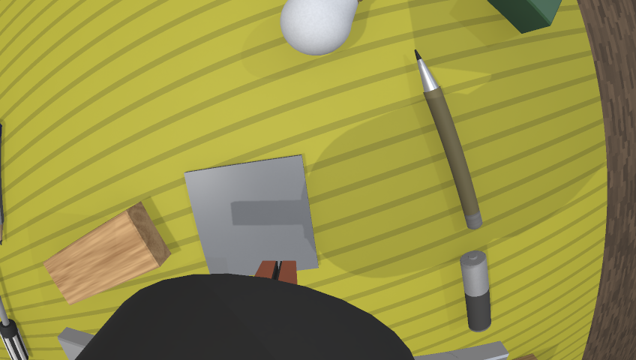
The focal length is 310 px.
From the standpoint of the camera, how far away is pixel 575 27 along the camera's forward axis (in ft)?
0.399

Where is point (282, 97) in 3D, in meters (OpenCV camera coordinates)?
(-0.015, -0.035, 0.130)

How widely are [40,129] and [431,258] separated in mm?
232

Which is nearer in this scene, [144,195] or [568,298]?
[144,195]

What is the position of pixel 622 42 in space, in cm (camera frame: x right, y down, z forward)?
(127.4, -57.7, 75.7)

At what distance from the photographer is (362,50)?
12.6 centimetres

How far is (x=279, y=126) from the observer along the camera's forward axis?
0.133m

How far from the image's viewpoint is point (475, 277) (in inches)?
5.45

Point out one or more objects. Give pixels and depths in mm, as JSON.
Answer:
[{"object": "screwdriver", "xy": [12, 337], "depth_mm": 150}, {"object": "bulb", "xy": [317, 24], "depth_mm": 99}, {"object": "battery", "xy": [476, 290], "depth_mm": 140}, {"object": "block", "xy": [108, 256], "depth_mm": 129}, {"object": "tile", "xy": [253, 214], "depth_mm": 139}, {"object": "pen", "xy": [451, 145], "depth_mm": 129}]

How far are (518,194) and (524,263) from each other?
0.153 feet

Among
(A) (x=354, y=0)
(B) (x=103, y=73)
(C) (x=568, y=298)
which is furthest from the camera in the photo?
(C) (x=568, y=298)

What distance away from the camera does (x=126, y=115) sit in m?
0.129

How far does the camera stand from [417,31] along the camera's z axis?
0.408ft

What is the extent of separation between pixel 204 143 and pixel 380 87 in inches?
3.25

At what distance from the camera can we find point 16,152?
13.0 centimetres

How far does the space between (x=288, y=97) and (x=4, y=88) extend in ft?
0.628

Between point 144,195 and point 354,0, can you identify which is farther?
point 144,195

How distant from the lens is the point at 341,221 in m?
0.144
